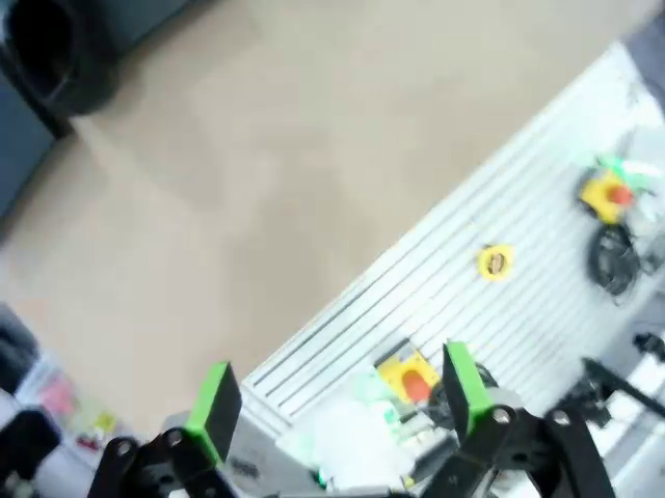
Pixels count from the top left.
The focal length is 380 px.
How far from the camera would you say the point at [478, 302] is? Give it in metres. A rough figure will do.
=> 0.63 m.
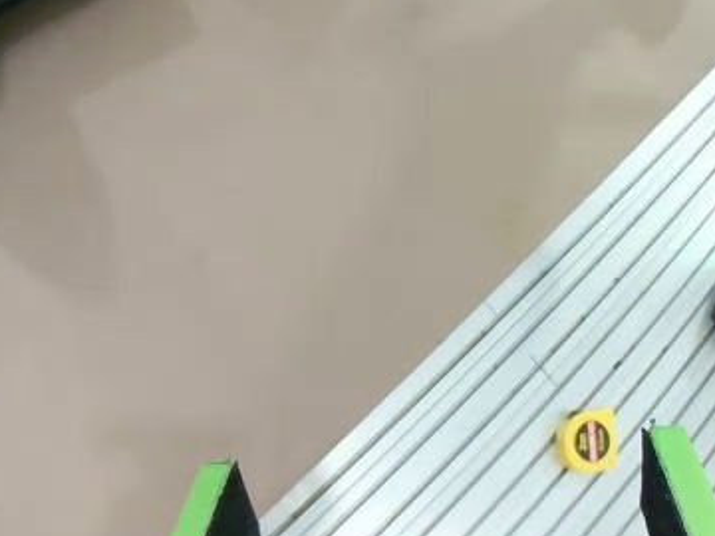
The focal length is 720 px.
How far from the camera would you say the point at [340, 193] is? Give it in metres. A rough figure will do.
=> 0.51 m.
